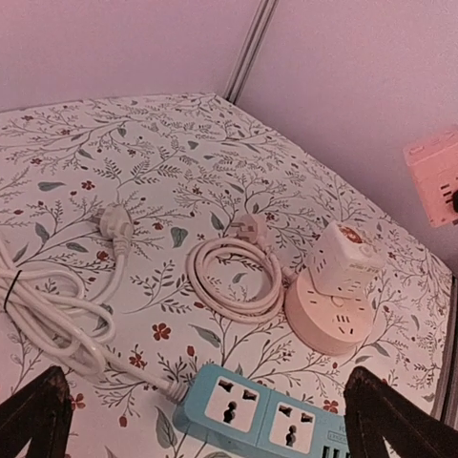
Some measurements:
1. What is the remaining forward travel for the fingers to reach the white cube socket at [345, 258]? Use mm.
Roughly 181 millimeters ahead of the tips.
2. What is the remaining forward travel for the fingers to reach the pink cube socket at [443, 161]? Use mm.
Roughly 136 millimeters ahead of the tips.
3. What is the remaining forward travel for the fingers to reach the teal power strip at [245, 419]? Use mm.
Roughly 58 millimeters ahead of the tips.
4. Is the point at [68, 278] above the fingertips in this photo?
Yes.
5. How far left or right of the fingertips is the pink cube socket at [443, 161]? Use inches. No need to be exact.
Around 7 inches right.
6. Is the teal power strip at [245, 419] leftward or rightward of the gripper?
That's right.
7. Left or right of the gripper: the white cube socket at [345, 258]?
I'd say right.
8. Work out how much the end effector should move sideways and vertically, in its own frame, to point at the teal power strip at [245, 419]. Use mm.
Move 26 millimeters right and 115 millimeters down.
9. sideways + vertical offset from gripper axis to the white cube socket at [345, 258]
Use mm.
Shift 128 millimeters right and 60 millimeters down.
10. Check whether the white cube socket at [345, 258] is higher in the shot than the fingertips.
Yes.
